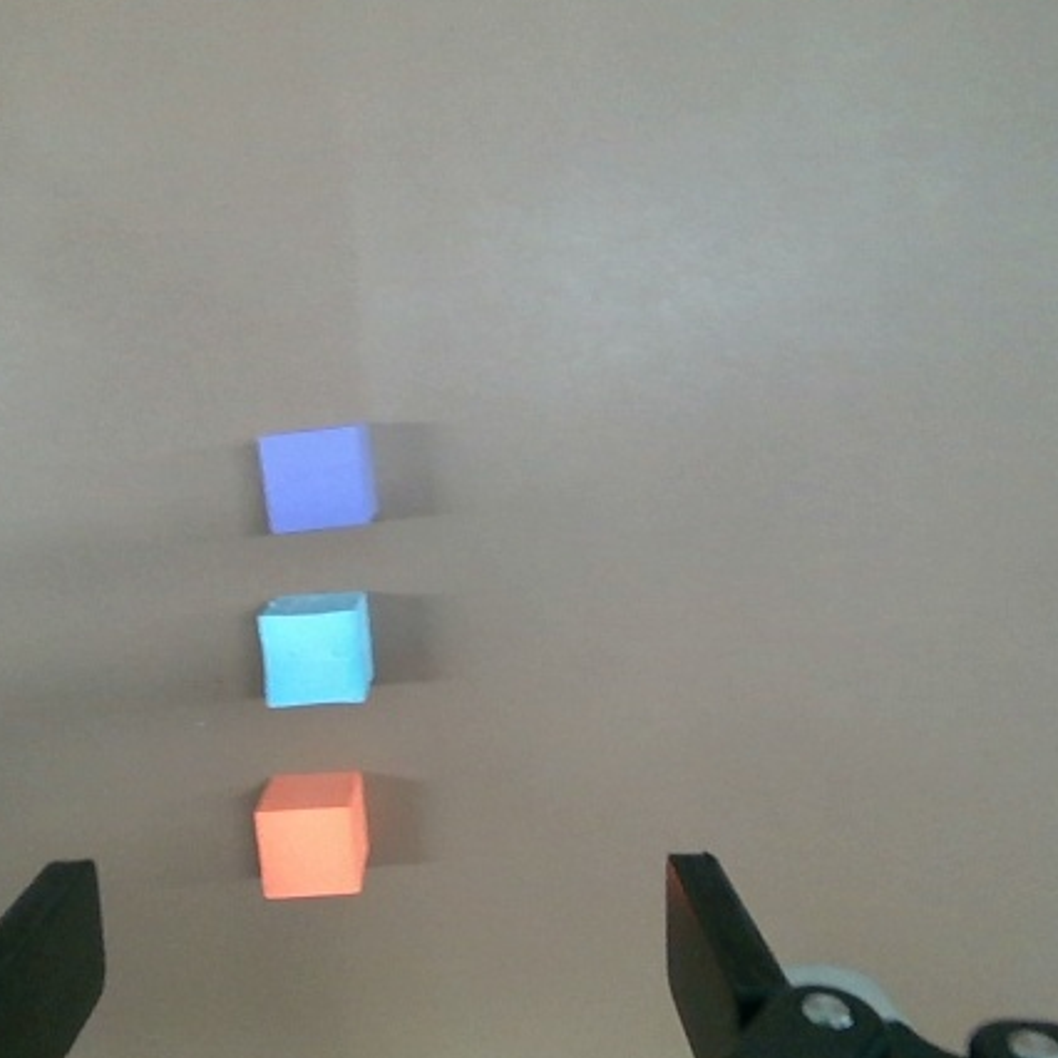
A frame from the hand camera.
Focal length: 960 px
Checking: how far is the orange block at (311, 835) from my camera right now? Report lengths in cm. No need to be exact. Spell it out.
sixty-three centimetres

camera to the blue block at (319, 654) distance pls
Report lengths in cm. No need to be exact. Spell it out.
sixty-one centimetres

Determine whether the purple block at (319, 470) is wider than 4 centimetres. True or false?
true

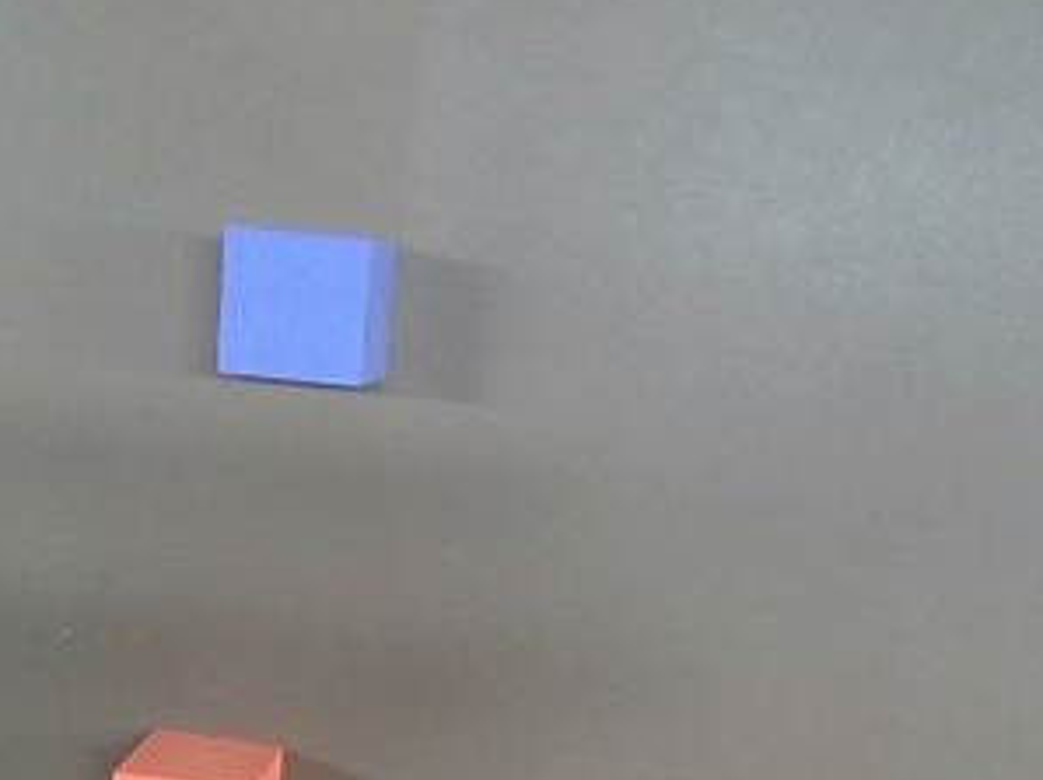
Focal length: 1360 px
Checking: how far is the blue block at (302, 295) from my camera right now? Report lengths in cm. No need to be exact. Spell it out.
fifty-five centimetres

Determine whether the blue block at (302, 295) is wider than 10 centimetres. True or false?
false

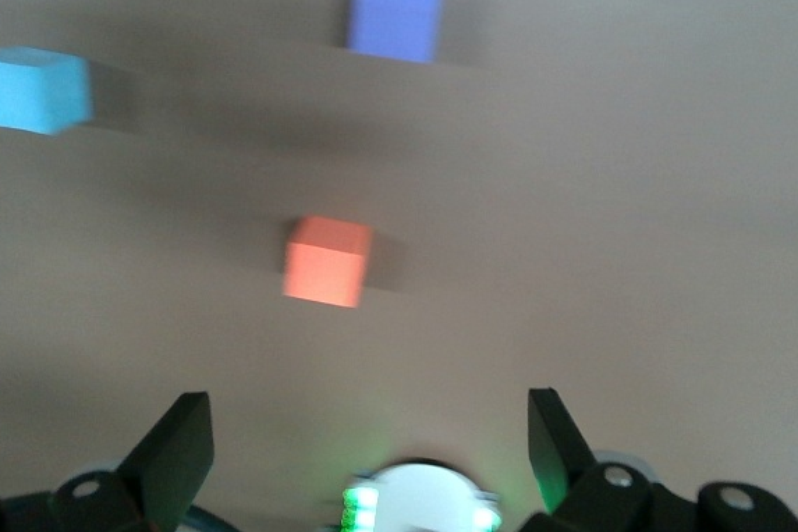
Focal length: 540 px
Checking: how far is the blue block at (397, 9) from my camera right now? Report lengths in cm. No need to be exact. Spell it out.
forty-one centimetres

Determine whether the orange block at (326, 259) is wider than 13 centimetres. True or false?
false

